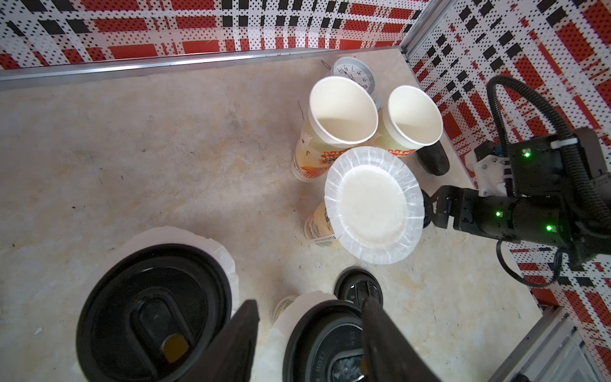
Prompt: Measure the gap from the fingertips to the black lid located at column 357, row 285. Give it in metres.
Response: ~0.291 metres

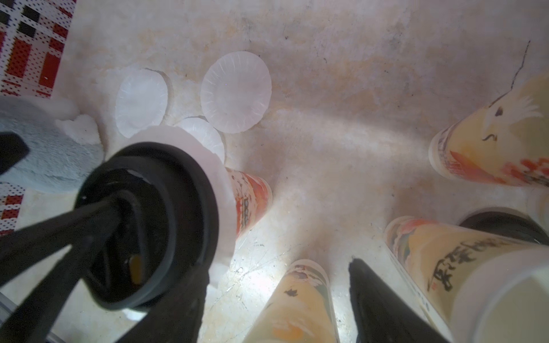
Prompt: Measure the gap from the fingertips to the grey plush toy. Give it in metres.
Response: ~0.392 metres

